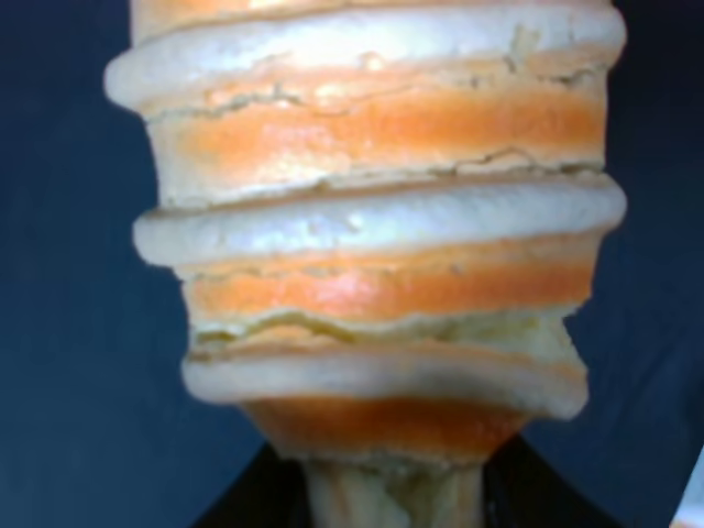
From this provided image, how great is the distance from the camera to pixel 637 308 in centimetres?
27.3

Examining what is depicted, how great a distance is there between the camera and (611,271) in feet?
0.89

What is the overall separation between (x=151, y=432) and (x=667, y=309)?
0.22m

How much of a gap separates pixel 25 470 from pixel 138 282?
9.9 cm

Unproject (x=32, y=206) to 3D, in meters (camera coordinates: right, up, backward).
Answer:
(-0.130, 0.021, -0.276)

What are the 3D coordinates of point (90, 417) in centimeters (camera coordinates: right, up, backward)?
(-11.1, -6.8, -28.8)

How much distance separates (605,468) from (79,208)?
24.3 centimetres

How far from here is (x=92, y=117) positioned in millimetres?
270

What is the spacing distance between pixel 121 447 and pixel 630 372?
0.709ft

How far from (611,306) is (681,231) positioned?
4.0cm

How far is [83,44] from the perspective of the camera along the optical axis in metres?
0.27

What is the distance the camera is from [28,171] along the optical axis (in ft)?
0.90

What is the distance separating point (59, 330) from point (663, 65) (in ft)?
0.88

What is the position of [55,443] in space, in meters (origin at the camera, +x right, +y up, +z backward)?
(-0.127, -0.080, -0.291)

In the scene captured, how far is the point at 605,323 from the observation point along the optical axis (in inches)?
10.81

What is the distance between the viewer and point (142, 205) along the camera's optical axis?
0.27 metres

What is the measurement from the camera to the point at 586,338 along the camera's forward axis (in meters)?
0.28

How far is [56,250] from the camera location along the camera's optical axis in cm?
27.9
